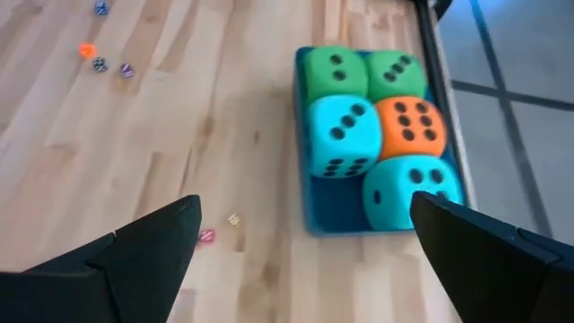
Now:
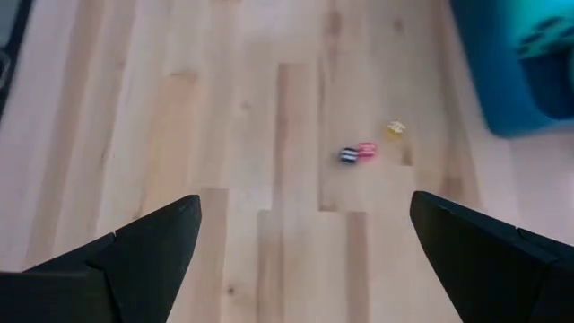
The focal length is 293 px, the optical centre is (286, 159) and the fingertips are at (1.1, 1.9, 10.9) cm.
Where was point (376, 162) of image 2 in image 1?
[213, 247]
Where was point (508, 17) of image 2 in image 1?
[313, 152]
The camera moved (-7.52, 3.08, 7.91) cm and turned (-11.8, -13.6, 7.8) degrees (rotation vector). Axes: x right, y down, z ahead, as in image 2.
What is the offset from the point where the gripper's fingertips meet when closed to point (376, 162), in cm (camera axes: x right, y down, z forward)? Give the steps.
Same point in image 1: (213, 247)
Lens distortion: small
Without the rotation = (213, 247) rotated by (11.8, 13.6, -7.8) degrees = (293, 187)
Shift in x = 293 - 376 = -83 px
Pixels from centre = 293 - 286 = 7 px
Depth = (focal length · move right - pixels from centre · move ahead) / shift = (293 · (-7.52) - 7 · 7.91) / (-83) = (-2203.36 - 55.37) / (-83) = -2258.73 / (-83) = 27.2 cm
Right of the camera = (x - centre x) · depth / focal length = (376 - 286) · 27.2 / 293 = 8.4 cm
Down from the camera = (y - centre y) · depth / focal length = (162 - 159) · 27.2 / 293 = 0.3 cm
Offset = (right, down, depth) - fingertips = (8.4, 0.3, 27.2) - (1.1, 1.9, 10.9) = (7.3, -1.6, 16.3) cm
Would closing now pinch that exact spot? no
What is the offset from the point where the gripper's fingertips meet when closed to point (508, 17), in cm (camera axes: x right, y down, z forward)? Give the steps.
Same point in image 1: (313, 152)
Lens distortion: small
Without the rotation = (313, 152) rotated by (11.8, 13.6, -7.8) degrees = (382, 79)
Shift in x = 382 - 508 = -126 px
Pixels from centre = 382 - 286 = 96 px
Depth = (focal length · move right - pixels from centre · move ahead) / shift = (293 · (-7.52) - 96 · 7.91) / (-126) = (-2203.36 - 759.36) / (-126) = -2962.72 / (-126) = 23.5 cm
Right of the camera ≈ 18.1 cm
Down from the camera ≈ -11.6 cm
Offset = (right, down, depth) - fingertips = (18.1, -11.6, 23.5) - (1.1, 1.9, 10.9) = (17.0, -13.5, 12.6) cm
Would closing now pinch that exact spot? no
